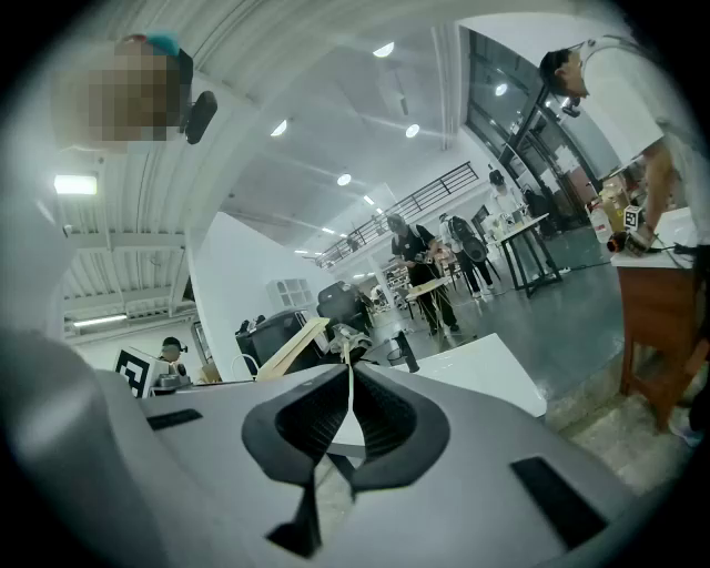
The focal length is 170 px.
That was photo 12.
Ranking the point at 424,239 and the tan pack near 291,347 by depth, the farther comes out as the point at 424,239.
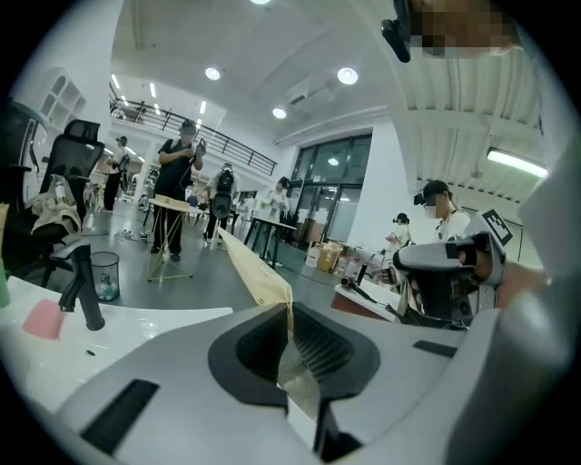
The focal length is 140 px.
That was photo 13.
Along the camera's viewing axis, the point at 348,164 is 4.36 m out.
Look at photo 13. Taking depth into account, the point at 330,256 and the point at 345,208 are 1.87 m apart.
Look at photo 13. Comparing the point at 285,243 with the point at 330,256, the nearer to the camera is the point at 330,256.
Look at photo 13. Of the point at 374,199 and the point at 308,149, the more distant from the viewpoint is the point at 308,149.
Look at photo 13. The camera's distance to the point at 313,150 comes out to 5.56 m.
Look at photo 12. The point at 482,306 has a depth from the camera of 2.08 m.
